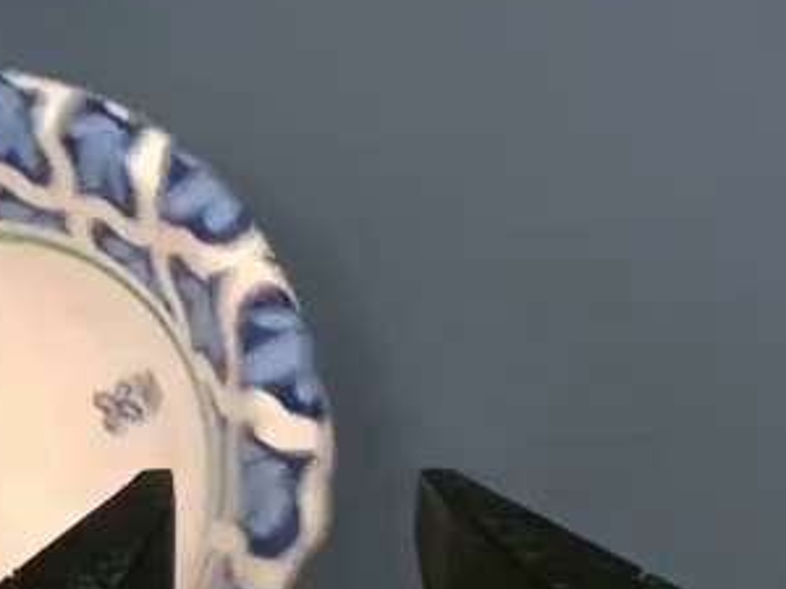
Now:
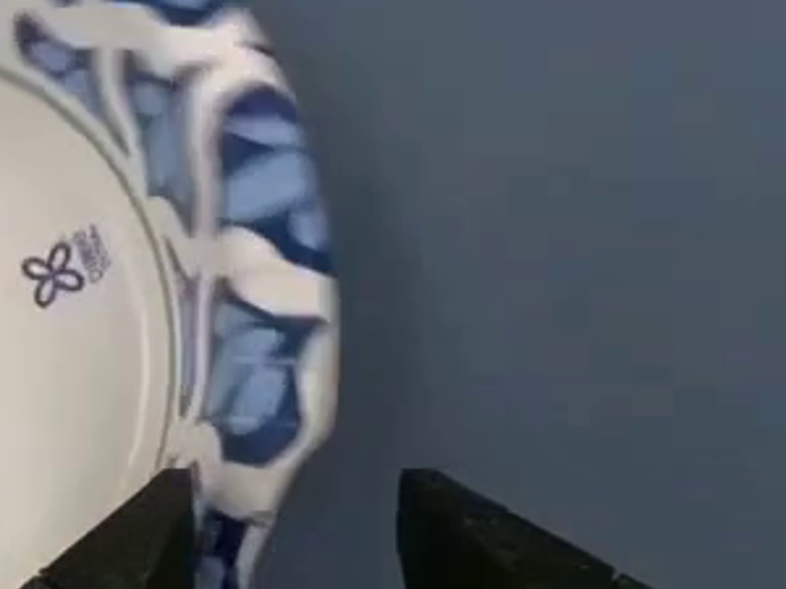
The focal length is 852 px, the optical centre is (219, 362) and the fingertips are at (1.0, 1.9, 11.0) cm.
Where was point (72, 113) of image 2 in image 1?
[133, 287]
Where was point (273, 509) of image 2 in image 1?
out of view
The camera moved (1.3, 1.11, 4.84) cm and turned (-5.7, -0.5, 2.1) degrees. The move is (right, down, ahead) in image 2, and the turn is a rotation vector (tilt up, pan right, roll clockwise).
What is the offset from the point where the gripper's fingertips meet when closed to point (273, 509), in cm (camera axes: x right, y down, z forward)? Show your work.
Match in image 1: out of view, so can't triangulate
Depth ≈ 10.4 cm
Right of the camera = (x - centre x) × depth / focal length = (273 - 219) × 10.4 / 852 = 0.7 cm
Down from the camera = (y - centre y) × depth / focal length = (509 - 362) × 10.4 / 852 = 1.8 cm
From the fingertips = (right, down, depth) - fingertips = (0.7, 1.8, 10.4) - (1.0, 1.9, 11.0) = (-0.3, -0.1, -0.6) cm
If I closed now, would that point be between the fingertips? yes
